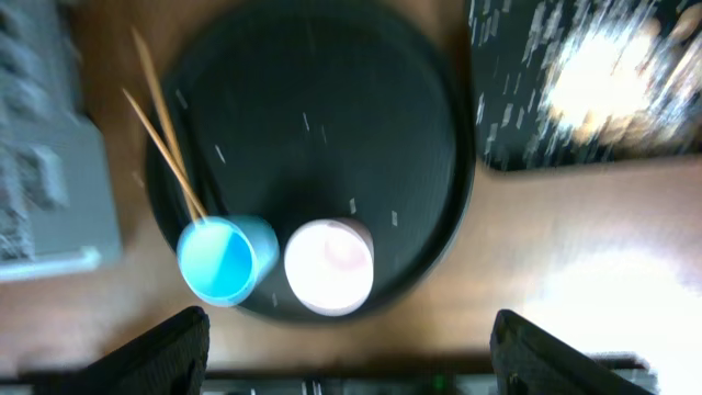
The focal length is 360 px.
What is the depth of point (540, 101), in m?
0.34
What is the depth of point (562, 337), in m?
0.36
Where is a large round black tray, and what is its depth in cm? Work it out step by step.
Location: (313, 91)
Edges: (202, 199), (461, 97)
Size in the image = sqrt((461 - 202)**2 + (199 - 97)**2) = 278 px
Physical size ~ 30.9 cm
Distance from the camera = focal length * physical size / size in the image = 360 * 30.9 / 278 = 40.0 cm
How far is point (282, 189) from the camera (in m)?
0.40
